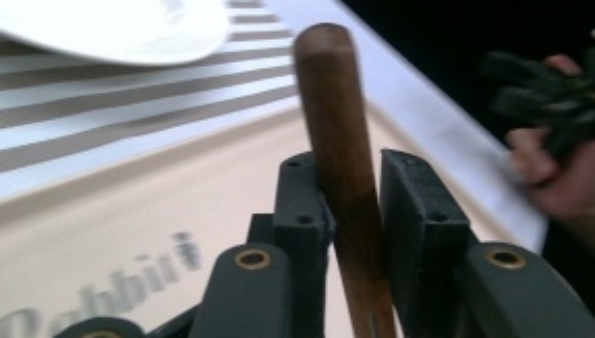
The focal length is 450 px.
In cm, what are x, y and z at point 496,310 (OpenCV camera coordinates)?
(2.7, 1.9, 6.1)

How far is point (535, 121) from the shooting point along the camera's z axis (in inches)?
15.60

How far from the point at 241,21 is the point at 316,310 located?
371mm

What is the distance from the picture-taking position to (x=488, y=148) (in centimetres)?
53.5

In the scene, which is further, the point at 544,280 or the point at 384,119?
the point at 384,119

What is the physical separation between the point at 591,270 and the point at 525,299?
0.516 m

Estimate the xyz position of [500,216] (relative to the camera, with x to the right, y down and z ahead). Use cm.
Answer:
(19.2, 4.5, 42.0)

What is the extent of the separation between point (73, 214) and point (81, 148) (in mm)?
43

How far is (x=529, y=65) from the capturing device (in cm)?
47.3

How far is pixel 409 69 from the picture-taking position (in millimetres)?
586

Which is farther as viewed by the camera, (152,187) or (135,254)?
(152,187)

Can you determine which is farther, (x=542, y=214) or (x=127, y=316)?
(x=542, y=214)

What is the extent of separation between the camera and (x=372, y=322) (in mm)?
102

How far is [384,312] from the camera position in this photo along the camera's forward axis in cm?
10.1

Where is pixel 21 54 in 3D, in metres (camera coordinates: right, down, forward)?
(-0.143, -0.059, 0.237)

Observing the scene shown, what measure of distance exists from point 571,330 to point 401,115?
425mm

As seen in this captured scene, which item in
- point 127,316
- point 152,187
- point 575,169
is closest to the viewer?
point 127,316

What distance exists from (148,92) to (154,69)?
0.088 ft

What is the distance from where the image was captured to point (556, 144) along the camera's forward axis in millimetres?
430

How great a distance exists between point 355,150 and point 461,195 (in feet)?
1.039

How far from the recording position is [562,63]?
0.475m

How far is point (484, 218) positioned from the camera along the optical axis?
0.372m

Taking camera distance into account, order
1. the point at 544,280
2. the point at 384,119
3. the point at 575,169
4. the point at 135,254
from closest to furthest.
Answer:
1. the point at 544,280
2. the point at 135,254
3. the point at 384,119
4. the point at 575,169
